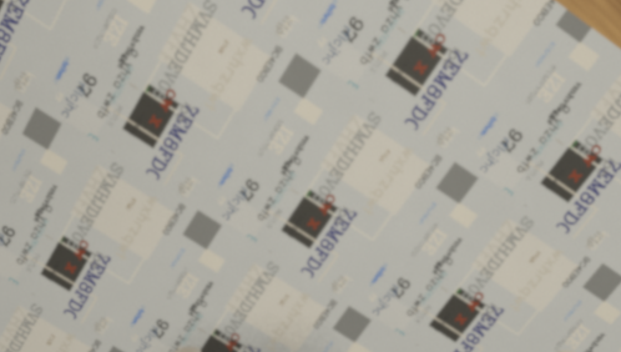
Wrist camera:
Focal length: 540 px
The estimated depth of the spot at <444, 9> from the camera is 143mm.
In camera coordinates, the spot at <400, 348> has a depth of 164mm.
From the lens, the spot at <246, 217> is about 160mm away.
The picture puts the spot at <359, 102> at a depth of 150mm.
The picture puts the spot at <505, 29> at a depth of 143mm.
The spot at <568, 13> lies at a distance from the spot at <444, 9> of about 33mm.
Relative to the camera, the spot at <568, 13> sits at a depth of 140mm.
